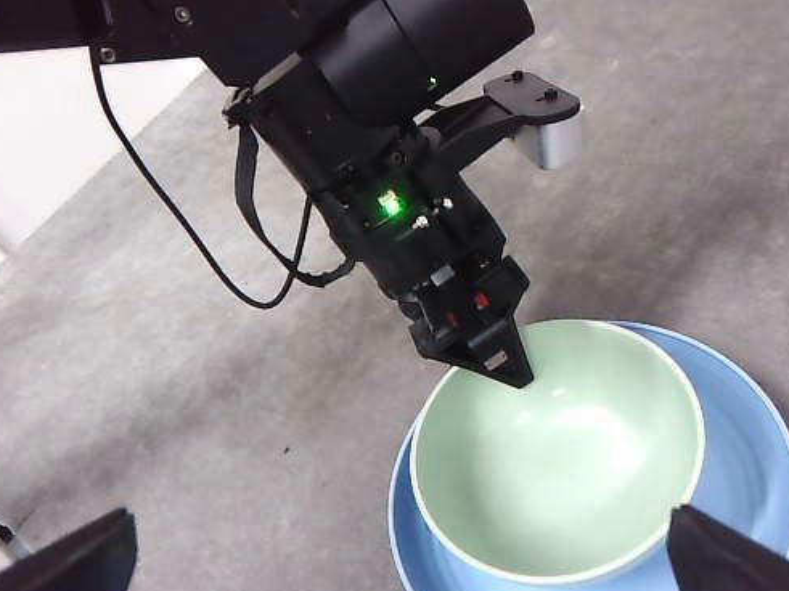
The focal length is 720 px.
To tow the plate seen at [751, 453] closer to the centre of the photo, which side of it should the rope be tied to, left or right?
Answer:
left
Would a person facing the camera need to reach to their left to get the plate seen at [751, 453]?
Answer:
yes
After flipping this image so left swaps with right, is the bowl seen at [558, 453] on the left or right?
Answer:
left
